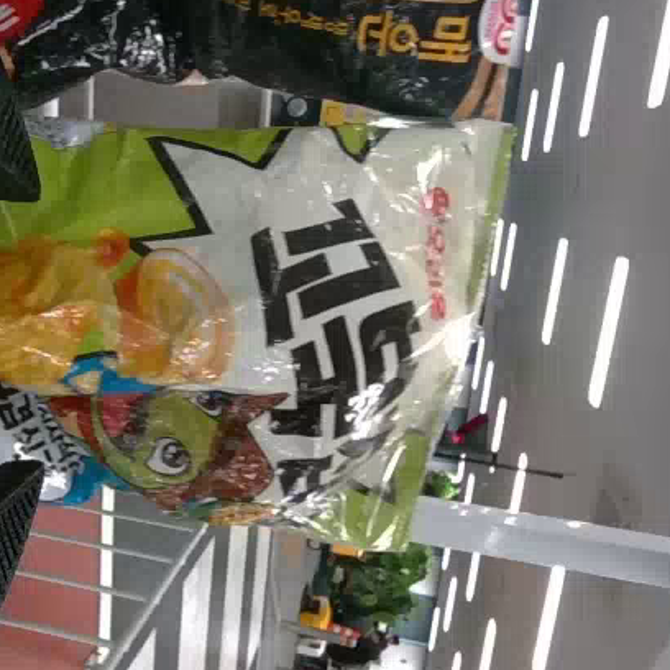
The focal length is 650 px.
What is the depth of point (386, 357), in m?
0.209
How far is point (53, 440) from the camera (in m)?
0.216
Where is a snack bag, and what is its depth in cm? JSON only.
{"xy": [220, 319], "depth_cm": 18.4}
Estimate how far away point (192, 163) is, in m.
0.197
